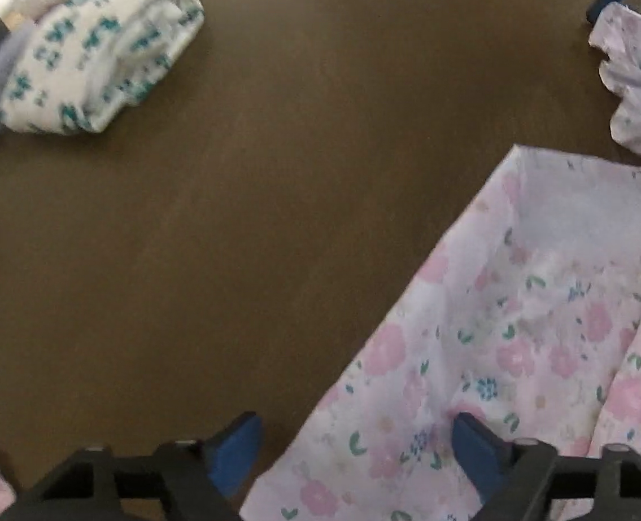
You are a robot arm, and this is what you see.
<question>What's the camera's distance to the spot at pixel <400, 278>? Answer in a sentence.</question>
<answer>The distance between the lens and the spot at pixel <400, 278> is 18.8 centimeters.</answer>
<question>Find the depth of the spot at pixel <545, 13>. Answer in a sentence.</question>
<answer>The camera sees the spot at pixel <545, 13> at a depth of 26.1 centimeters.</answer>
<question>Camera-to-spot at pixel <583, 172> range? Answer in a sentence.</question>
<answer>From where the picture was taken, the spot at pixel <583, 172> is about 18.3 centimeters away.</answer>
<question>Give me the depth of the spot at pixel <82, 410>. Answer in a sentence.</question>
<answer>From the viewpoint of this photo, the spot at pixel <82, 410> is 18.6 centimeters away.</answer>
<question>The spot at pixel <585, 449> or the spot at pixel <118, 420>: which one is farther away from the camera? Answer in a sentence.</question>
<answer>In this photo, of the spot at pixel <585, 449> and the spot at pixel <118, 420>, the more distant one is the spot at pixel <118, 420>.</answer>
